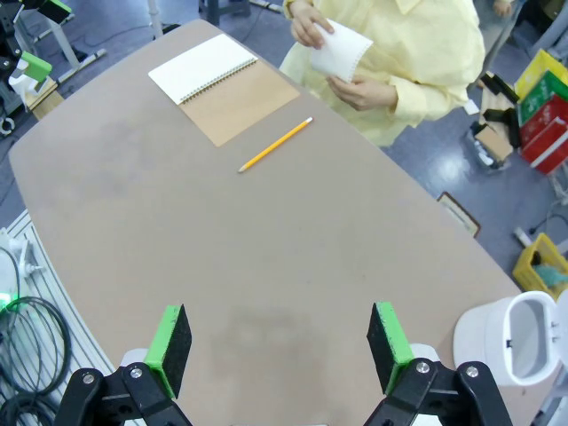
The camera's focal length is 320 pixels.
Question: Measure the surface at (200, 327) to the surface at (379, 260), straight line.
Answer: 29.9 centimetres.

Question: What distance is there between the surface at (378, 96) and the surface at (111, 158)?
Answer: 54.8 centimetres.

Question: please estimate depth for the surface at (200, 327)
Answer: 45.0 centimetres.

Question: At what distance from the camera does the surface at (140, 109) appear?
Answer: 59.2 centimetres.

Question: Estimate depth: the surface at (379, 260).
Answer: 50.4 centimetres.

Question: what depth is the surface at (106, 105) at
Answer: 59.4 centimetres.

Question: At what distance from the camera does the surface at (111, 158) appear?
Answer: 54.6 centimetres.

Question: How far away from the viewer does the surface at (527, 279) sit?
Answer: 134.0 centimetres.

